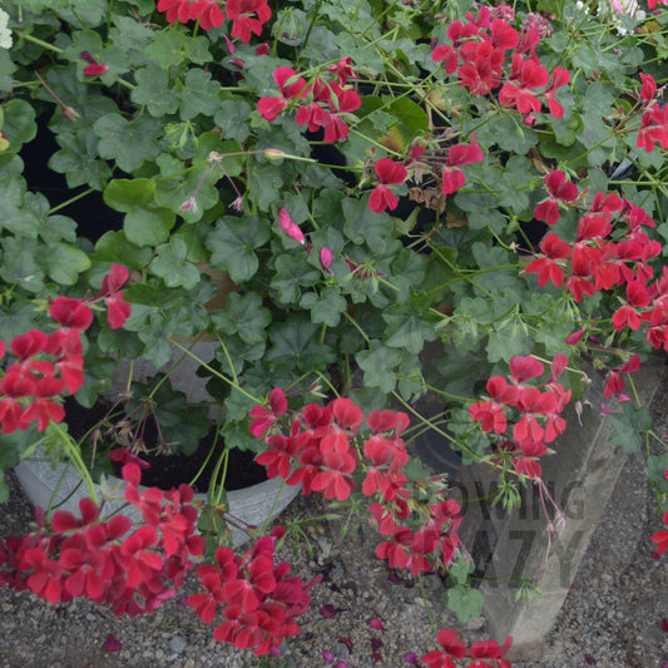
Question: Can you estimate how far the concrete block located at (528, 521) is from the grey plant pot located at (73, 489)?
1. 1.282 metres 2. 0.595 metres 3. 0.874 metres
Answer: 2. 0.595 metres

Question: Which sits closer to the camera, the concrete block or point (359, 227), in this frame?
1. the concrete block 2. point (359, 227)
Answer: 2. point (359, 227)

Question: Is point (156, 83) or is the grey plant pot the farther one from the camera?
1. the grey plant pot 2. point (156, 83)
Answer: 1. the grey plant pot

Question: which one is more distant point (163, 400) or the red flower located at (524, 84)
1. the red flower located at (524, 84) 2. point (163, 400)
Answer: 2. point (163, 400)

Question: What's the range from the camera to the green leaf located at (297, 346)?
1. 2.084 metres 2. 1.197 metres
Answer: 2. 1.197 metres

